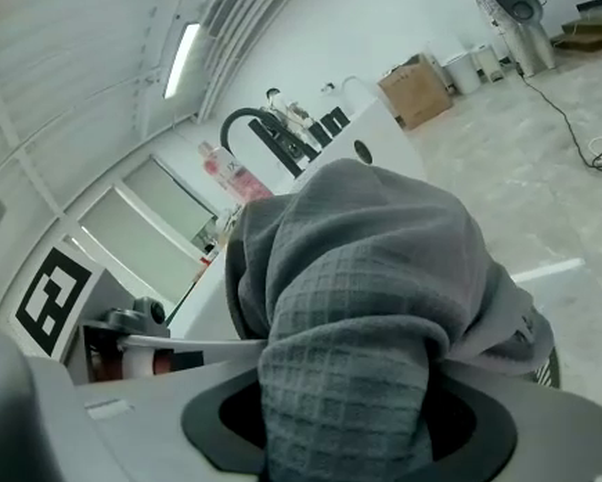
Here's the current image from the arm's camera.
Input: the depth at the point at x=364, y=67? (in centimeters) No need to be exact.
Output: 226
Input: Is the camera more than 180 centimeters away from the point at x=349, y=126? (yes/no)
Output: no
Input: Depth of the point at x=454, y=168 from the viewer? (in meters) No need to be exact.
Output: 0.95
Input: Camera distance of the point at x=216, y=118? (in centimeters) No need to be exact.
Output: 412
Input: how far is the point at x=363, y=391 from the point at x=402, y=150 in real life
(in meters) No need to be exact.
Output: 1.19
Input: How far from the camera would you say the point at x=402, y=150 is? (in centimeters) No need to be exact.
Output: 98
